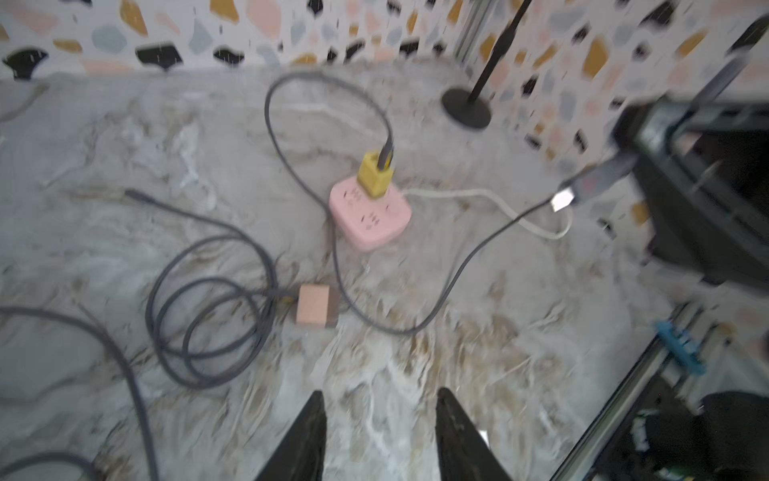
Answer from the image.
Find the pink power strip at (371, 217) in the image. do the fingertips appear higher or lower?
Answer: lower
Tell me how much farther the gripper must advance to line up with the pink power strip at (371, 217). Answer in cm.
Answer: 27.7cm
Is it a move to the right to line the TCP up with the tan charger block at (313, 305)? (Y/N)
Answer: N
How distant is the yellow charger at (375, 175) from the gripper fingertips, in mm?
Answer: 282mm
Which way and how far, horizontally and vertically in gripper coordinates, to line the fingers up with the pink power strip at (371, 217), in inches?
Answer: left: 0.5in, down: 1.5in
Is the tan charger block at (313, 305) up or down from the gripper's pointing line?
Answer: down
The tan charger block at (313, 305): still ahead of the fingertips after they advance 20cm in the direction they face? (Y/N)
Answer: N
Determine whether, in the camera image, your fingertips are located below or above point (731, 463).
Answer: above
